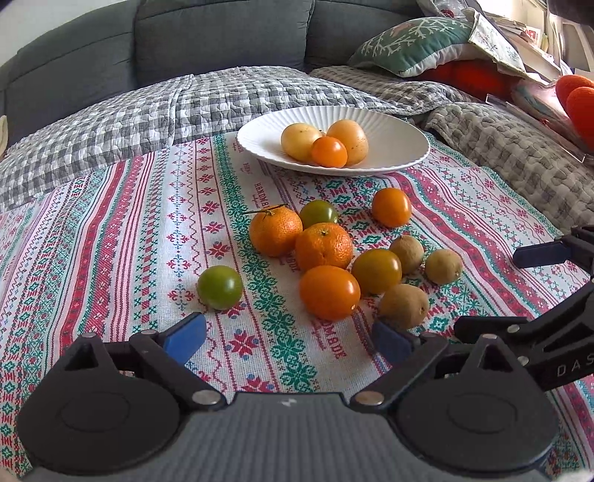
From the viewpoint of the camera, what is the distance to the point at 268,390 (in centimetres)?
12.9

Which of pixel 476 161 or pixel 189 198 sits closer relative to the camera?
pixel 189 198

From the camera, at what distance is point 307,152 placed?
0.26 metres

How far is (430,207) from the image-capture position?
0.24m

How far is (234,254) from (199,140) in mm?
243

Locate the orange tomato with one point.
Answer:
(329, 292)

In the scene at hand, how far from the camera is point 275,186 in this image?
0.26 meters

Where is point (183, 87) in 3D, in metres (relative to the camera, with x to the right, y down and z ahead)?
(-0.238, -0.378, 0.512)

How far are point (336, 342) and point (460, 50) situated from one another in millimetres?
665

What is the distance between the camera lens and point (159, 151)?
0.35m

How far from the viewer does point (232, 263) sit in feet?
0.65

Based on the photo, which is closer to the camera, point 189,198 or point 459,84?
point 189,198

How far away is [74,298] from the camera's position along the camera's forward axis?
0.555 feet

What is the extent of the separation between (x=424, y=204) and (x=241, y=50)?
773mm

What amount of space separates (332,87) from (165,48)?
62.3cm

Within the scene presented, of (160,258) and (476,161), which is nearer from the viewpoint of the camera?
(160,258)

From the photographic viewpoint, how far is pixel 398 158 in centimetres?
26.1

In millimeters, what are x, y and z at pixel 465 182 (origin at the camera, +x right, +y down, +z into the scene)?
(202, -81, 262)
